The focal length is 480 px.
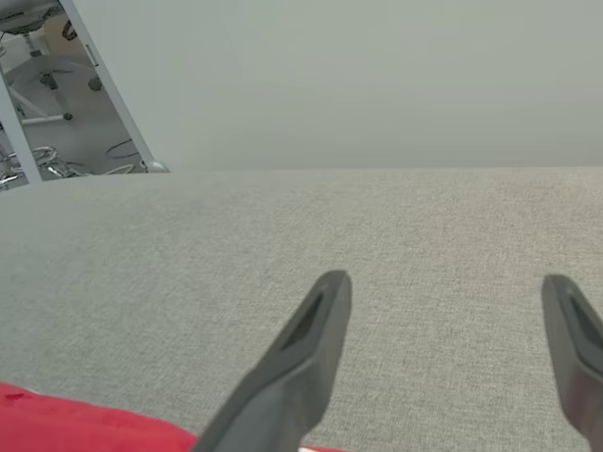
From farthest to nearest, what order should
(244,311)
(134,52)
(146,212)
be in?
(134,52)
(146,212)
(244,311)

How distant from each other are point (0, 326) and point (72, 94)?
9.295 feet

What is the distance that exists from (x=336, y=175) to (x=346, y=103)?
0.26 m

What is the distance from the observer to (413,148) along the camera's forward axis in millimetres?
703

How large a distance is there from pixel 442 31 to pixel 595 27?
18.2 centimetres

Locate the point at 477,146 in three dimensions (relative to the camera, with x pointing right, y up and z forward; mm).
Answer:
(242, 113, 646)

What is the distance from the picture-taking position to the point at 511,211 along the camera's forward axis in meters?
0.35

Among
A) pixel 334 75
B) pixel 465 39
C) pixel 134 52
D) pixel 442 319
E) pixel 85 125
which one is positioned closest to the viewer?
pixel 442 319

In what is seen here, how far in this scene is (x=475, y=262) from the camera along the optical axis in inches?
12.03

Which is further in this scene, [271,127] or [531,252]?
[271,127]

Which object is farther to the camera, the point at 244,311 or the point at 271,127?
the point at 271,127

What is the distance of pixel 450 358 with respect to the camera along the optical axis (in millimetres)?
247

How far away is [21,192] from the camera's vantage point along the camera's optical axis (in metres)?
0.69

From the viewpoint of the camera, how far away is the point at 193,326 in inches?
13.21

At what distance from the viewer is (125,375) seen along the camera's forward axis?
0.32 meters

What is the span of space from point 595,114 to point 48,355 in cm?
59.5

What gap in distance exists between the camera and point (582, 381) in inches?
2.78

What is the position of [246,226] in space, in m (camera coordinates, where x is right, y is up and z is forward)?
(-0.044, -0.001, 0.430)

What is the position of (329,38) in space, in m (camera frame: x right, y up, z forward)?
(0.039, 0.254, 0.669)

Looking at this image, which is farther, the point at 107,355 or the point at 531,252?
the point at 107,355

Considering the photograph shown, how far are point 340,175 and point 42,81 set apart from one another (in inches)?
118.74

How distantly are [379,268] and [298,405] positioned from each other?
0.25 m

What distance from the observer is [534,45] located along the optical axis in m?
0.53
